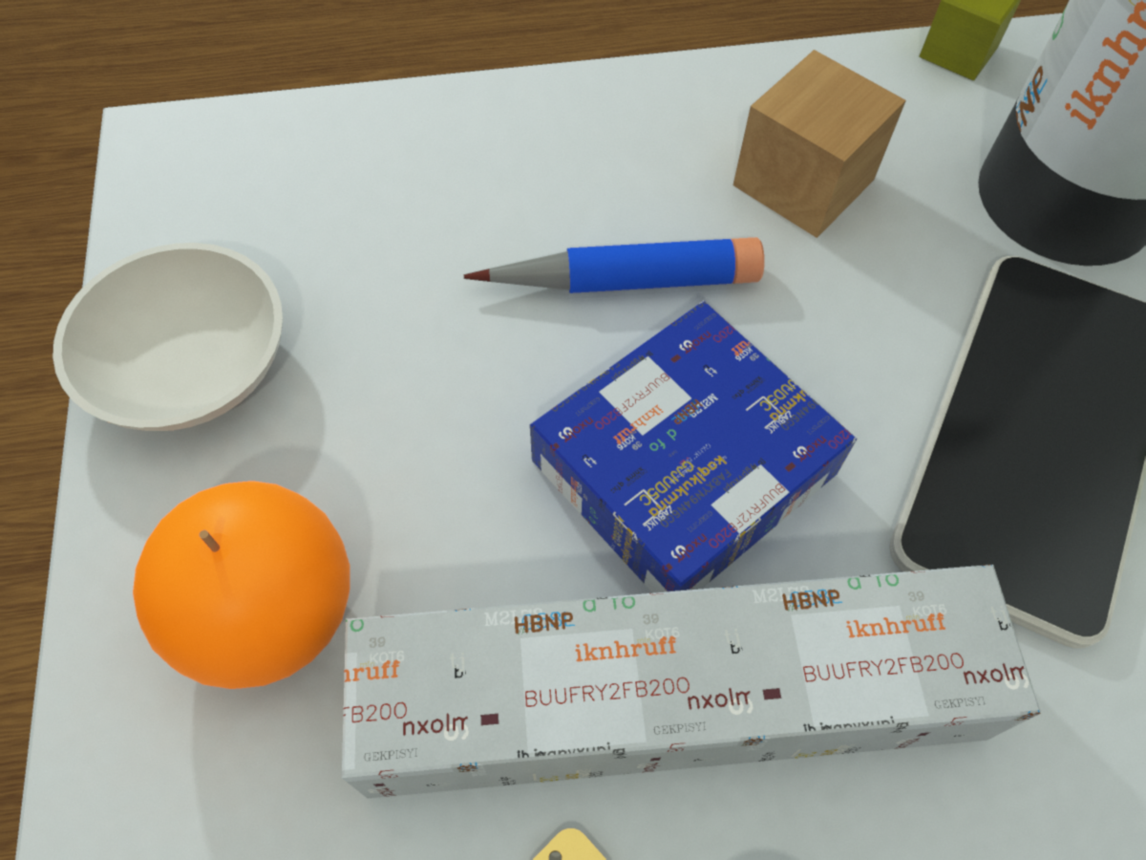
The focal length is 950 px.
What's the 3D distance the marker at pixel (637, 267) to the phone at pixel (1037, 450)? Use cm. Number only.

16.3

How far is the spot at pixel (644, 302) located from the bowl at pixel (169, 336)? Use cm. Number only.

18.7

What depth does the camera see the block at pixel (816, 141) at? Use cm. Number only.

36.7

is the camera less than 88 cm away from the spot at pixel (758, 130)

Yep

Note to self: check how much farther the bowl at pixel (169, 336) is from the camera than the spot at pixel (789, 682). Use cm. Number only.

9.9

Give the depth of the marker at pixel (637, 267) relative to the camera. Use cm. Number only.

37.3

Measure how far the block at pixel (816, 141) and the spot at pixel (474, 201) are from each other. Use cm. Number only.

14.4

